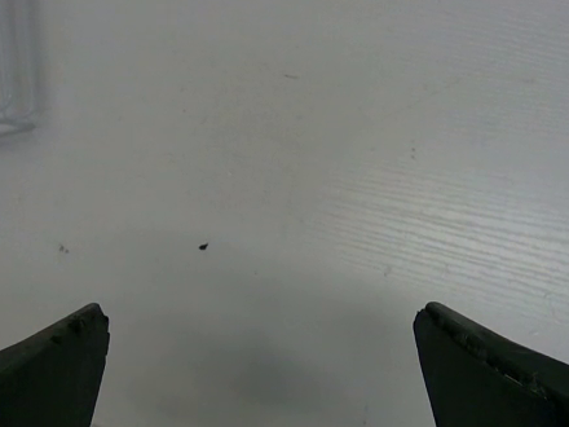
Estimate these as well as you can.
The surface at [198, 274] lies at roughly 0.34 meters from the camera.
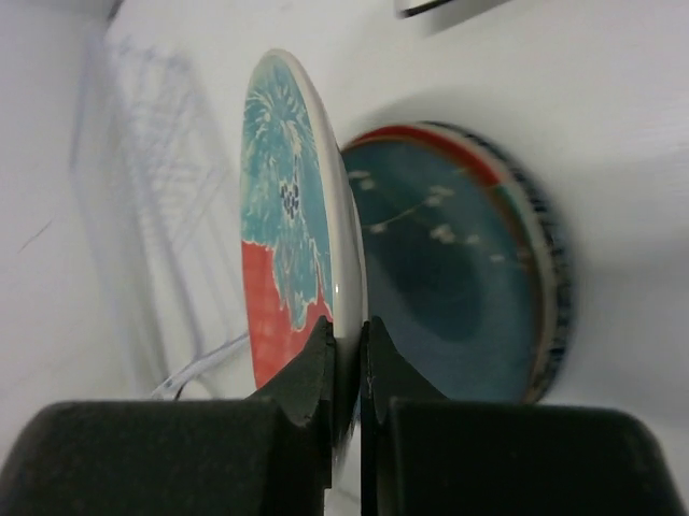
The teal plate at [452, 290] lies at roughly 0.26 meters from the camera.
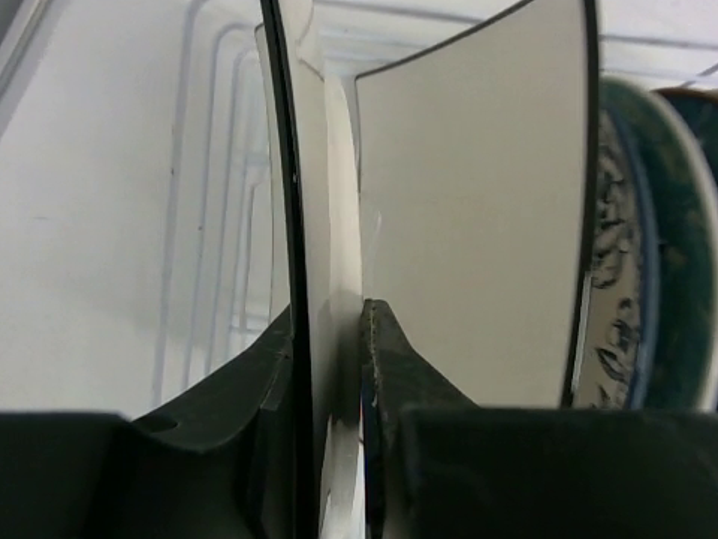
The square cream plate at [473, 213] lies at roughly 0.24 meters from the camera.
